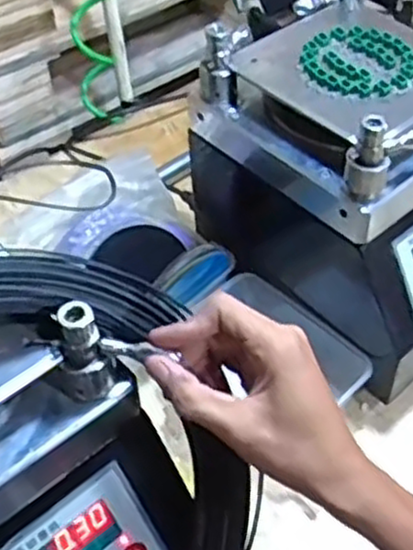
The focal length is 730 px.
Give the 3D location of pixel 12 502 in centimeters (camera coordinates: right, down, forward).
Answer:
(-11.8, 14.1, 47.0)

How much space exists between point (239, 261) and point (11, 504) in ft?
1.22

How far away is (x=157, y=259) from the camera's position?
743 mm

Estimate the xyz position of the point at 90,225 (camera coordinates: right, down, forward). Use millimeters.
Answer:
(-110, -48, 724)

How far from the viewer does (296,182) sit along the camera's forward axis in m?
0.61

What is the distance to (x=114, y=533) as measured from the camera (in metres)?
0.49

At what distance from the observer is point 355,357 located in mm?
678

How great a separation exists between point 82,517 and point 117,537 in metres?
0.03

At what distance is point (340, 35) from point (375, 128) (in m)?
0.17

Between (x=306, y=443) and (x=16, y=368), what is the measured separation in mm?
170

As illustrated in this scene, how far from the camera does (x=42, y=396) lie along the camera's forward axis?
0.45m

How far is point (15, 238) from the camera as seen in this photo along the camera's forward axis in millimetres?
704

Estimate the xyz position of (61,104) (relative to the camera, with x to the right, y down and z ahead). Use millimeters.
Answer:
(-211, -253, 1105)

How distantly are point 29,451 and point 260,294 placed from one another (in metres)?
0.34

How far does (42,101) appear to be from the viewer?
105.7cm

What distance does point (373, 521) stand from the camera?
39.8 centimetres

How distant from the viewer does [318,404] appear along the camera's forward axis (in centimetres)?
40.5
